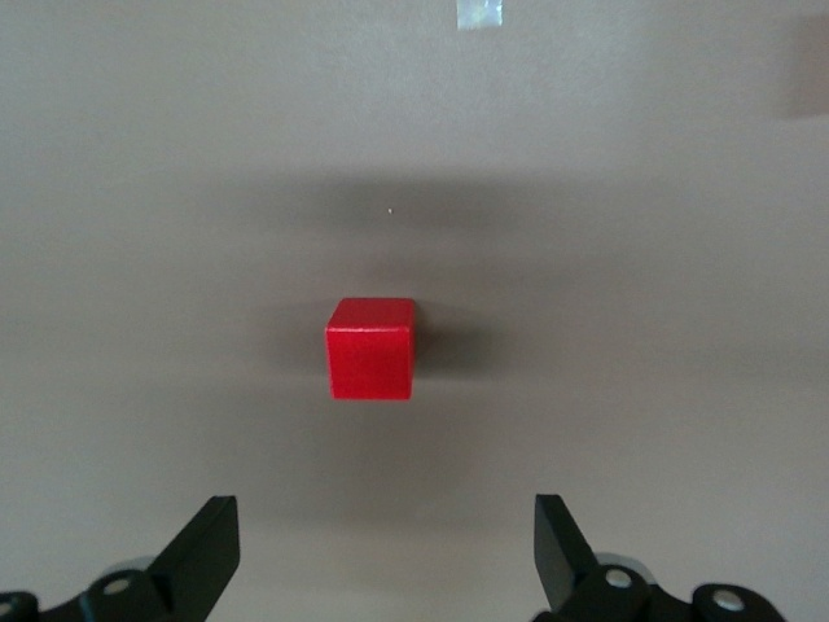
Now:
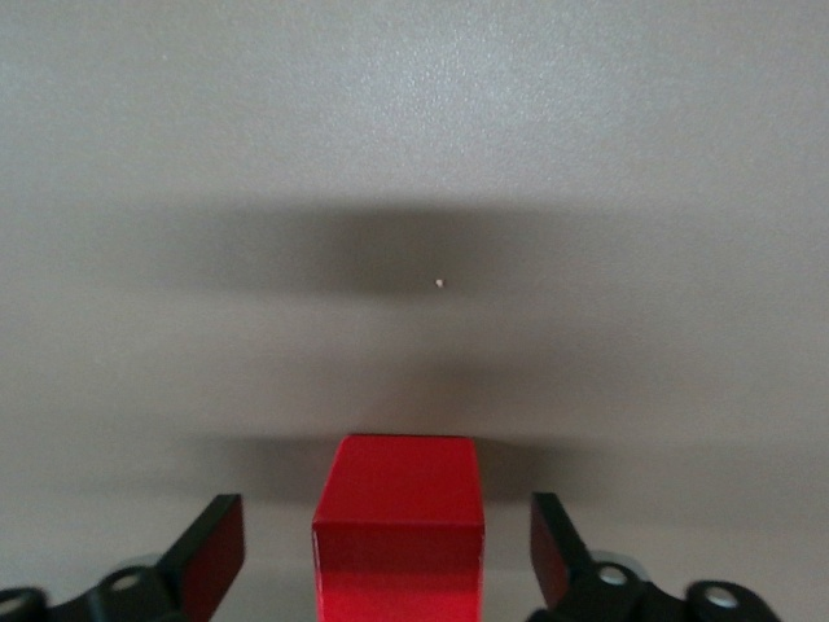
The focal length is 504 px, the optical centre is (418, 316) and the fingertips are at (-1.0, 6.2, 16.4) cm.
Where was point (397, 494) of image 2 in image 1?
[369, 316]
